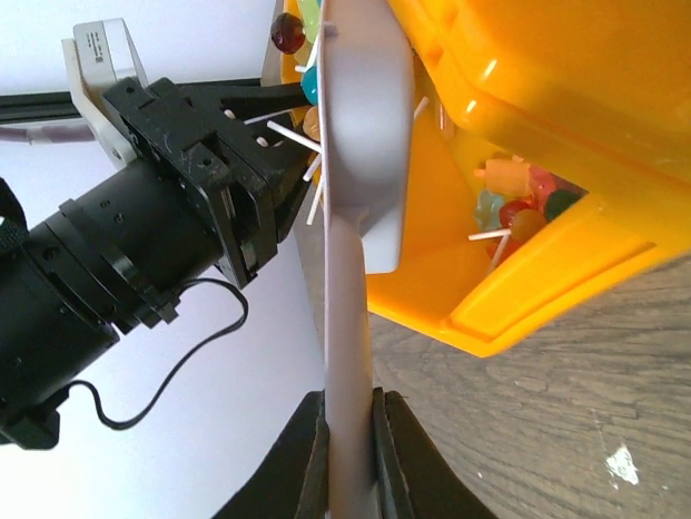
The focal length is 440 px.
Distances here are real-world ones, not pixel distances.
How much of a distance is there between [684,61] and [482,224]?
130mm

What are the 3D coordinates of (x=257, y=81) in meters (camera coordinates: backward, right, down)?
(-0.727, -0.148, -0.299)

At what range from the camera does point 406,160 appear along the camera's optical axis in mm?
115

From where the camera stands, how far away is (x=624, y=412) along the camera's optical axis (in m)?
0.165

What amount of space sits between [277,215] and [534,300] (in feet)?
0.396

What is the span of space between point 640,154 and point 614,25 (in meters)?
0.027

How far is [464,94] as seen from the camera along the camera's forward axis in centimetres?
9.0

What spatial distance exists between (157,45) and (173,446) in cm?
56.1

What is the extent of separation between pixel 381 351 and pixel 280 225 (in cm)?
22.8

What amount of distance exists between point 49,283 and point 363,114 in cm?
13.1

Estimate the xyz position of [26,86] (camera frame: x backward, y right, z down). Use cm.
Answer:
(-59.8, -44.5, -24.1)

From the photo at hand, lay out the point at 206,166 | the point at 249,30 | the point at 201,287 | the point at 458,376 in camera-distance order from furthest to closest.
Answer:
1. the point at 201,287
2. the point at 249,30
3. the point at 458,376
4. the point at 206,166

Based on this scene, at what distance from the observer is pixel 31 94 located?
0.617 metres

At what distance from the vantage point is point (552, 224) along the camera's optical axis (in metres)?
0.126

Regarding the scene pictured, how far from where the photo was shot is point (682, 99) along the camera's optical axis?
0.081 m

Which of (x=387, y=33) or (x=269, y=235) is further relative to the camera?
(x=269, y=235)

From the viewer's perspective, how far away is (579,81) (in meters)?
0.080

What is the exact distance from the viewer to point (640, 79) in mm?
82

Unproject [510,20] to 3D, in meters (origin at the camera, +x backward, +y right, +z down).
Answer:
(-0.083, 0.032, -0.046)

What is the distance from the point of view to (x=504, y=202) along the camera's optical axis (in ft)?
0.639

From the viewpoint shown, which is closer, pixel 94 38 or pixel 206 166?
pixel 206 166

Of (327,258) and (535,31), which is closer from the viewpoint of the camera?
(535,31)

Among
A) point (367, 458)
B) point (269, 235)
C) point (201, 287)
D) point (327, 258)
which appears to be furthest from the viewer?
point (201, 287)
